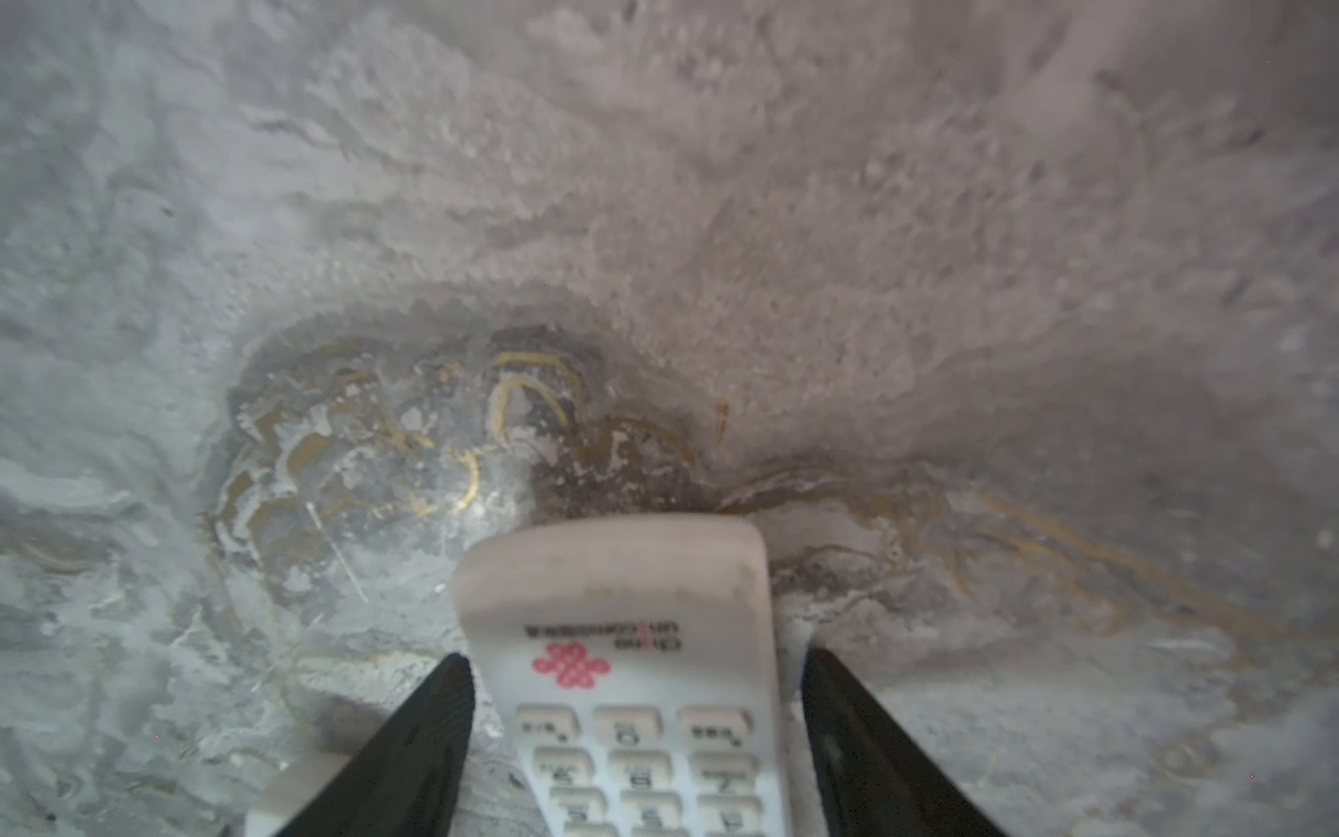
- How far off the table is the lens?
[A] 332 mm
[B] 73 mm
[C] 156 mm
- [B] 73 mm
